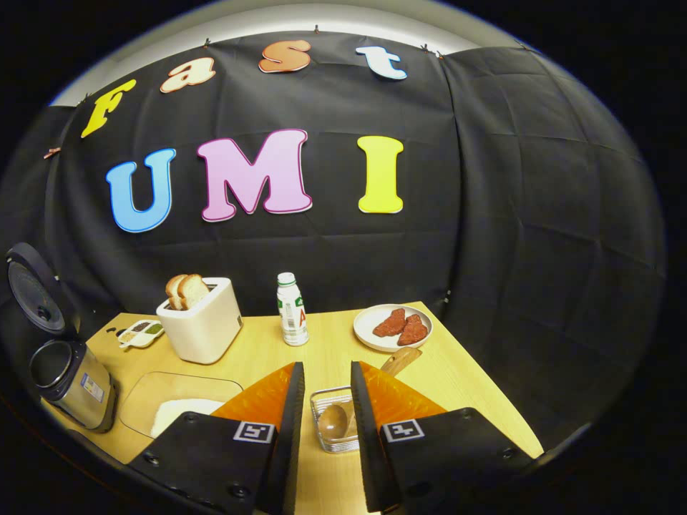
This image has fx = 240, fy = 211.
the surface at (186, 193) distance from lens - 58.8 centimeters
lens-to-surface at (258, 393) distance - 8.9 centimeters
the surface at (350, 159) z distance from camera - 69.5 centimeters
